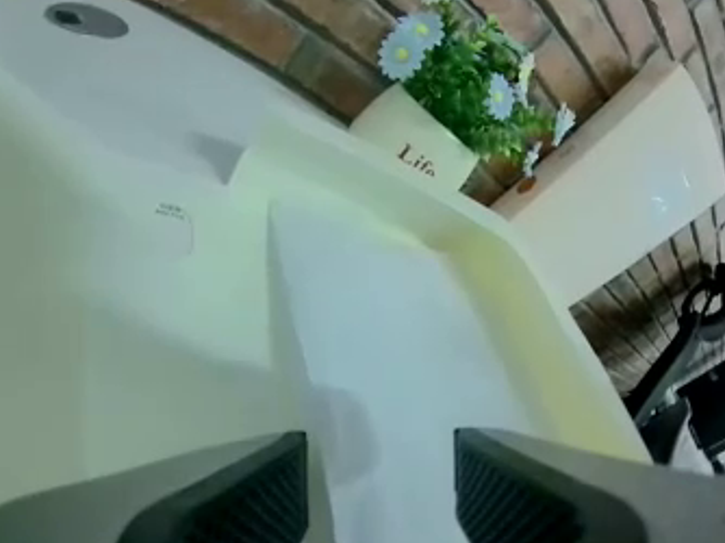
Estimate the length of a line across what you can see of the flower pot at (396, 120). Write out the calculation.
Actual span ≈ 11.1 cm
Edge pixels: (371, 102), (460, 186)
Span in the image = √((460 − 371)² + (186 − 102)²) = 122 px
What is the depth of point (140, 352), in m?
0.088
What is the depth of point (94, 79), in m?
0.139
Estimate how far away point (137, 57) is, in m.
0.176
